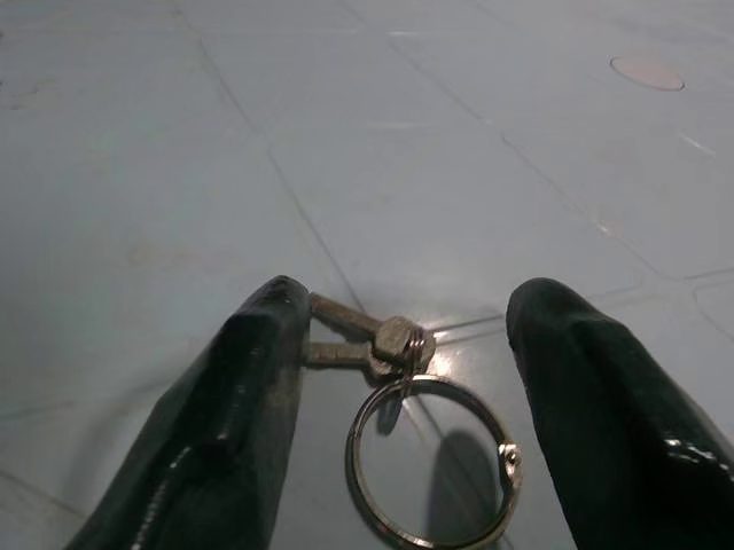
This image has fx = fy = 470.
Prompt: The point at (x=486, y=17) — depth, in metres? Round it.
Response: 0.37

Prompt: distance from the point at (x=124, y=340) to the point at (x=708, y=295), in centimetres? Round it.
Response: 20

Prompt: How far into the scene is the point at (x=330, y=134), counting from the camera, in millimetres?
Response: 218

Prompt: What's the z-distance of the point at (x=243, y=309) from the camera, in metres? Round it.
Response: 0.08

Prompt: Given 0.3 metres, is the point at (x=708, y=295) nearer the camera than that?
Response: yes

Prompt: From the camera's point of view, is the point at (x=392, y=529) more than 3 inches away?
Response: yes

